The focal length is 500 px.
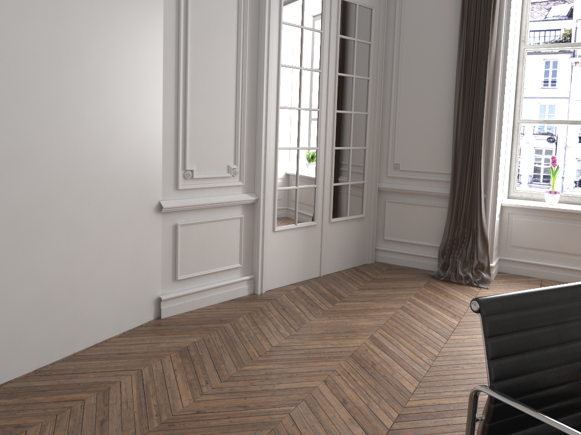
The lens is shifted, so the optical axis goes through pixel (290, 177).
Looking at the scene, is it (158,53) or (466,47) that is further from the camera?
(466,47)

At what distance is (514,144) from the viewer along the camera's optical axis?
16.7ft

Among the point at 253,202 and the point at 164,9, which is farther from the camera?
the point at 253,202

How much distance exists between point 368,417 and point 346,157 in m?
2.69

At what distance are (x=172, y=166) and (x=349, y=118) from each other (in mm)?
1890

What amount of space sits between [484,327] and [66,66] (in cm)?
244

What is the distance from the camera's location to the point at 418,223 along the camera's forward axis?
16.2 ft

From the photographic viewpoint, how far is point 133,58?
3112 mm

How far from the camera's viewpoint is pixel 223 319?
3.48 meters

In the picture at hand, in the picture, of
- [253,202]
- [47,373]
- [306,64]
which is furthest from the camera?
[306,64]

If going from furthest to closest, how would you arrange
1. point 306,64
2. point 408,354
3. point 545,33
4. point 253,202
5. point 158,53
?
point 545,33 → point 306,64 → point 253,202 → point 158,53 → point 408,354

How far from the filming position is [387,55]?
500 cm

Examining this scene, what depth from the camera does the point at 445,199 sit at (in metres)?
4.81

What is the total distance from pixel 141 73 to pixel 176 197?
876 millimetres

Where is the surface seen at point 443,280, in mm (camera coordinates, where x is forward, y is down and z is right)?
(4541, 936, 1390)

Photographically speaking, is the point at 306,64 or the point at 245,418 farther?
the point at 306,64

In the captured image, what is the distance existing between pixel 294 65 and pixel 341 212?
1.46m

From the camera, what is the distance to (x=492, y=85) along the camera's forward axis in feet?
14.8

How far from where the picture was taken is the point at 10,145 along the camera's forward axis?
248 cm

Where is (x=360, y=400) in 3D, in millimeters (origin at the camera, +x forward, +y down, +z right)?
(2490, 1114, 348)

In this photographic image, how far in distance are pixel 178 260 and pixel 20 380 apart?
1.22 m

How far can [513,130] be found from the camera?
5091mm

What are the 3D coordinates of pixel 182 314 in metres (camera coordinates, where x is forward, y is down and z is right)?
(3.54, 0.98, -0.76)
